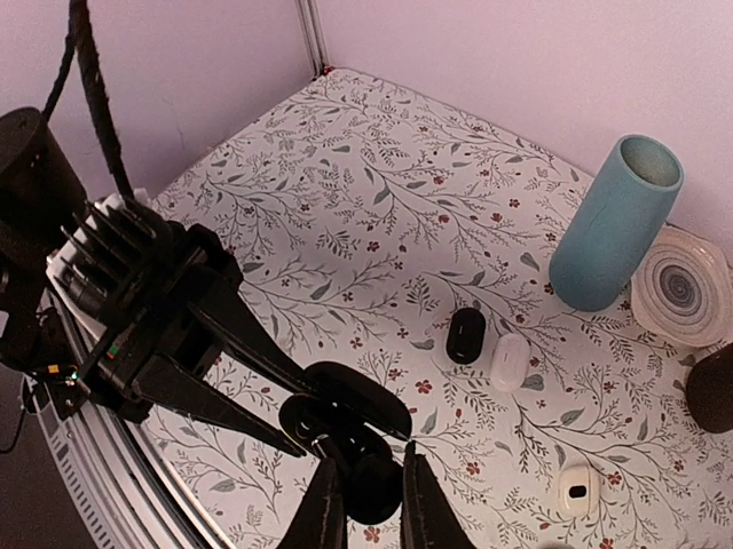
Distance of the spot at (194, 305) from the lens (cm)? Answer in JSON.
=> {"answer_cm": 15.7}
How far from the camera would you say the spot at (116, 486) is (cm)? Answer in JSON.
=> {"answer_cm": 37.0}
Let me know the depth of the spot at (349, 535). Measure in cm. Answer in JSON.
=> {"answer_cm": 6.0}
Which is nearer to us in this shot, the spot at (704, 349) or the spot at (108, 339)? Answer in JSON.
=> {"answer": "spot at (108, 339)"}
Quick one: the spot at (569, 213) or the spot at (590, 418), which is farther out from the camera? Answer in JSON.
=> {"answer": "spot at (569, 213)"}
Distance of the spot at (590, 418) relative to the spot at (108, 339) (cm)? Answer in JSON.
=> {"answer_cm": 44.2}
Between the spot at (569, 213) and the spot at (704, 349), what's the distance (cm)? Answer in JSON.
=> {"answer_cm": 27.6}
